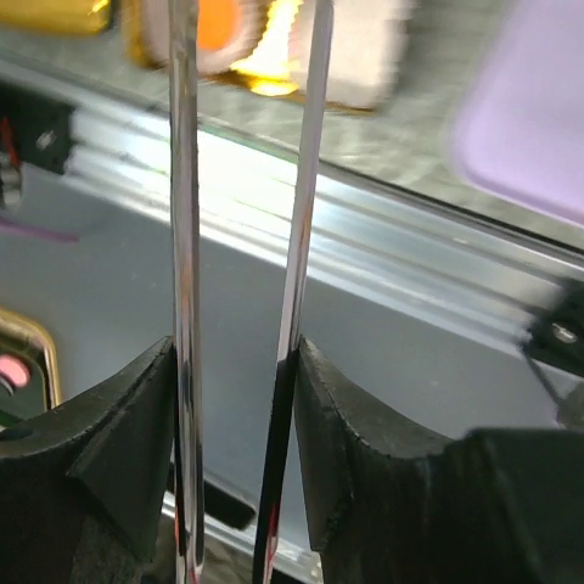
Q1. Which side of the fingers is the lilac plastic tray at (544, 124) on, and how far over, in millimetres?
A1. Right 183 mm

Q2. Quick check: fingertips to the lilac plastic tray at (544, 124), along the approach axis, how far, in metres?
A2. About 0.185 m

